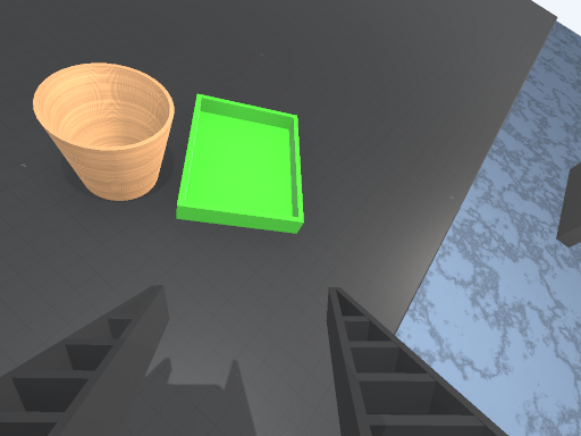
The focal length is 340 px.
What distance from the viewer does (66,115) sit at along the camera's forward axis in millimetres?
249

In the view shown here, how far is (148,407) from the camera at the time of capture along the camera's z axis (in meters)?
0.211

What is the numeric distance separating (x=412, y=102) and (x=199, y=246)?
1.263 feet

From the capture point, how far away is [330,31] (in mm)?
534

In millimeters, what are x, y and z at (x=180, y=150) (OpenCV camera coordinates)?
(-105, -65, 324)

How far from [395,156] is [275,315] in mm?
257

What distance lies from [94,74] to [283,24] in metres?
0.339

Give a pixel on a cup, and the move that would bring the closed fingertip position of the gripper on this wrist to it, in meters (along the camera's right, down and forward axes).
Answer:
(108, 120), offset (-0.141, -0.102, 0.197)

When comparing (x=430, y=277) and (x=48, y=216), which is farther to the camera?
(x=430, y=277)

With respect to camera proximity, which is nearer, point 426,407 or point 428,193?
point 426,407

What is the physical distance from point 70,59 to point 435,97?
0.483 metres

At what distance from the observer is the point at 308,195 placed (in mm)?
340

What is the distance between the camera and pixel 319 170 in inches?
14.31

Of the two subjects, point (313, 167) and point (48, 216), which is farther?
point (313, 167)

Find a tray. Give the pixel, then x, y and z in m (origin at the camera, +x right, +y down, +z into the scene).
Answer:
(242, 167), at (-0.047, -0.050, 0.331)

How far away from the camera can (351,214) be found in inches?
13.56

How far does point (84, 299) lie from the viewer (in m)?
0.232

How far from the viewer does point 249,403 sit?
0.228 m

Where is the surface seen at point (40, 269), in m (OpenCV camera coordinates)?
(-0.174, 0.036, 0.234)
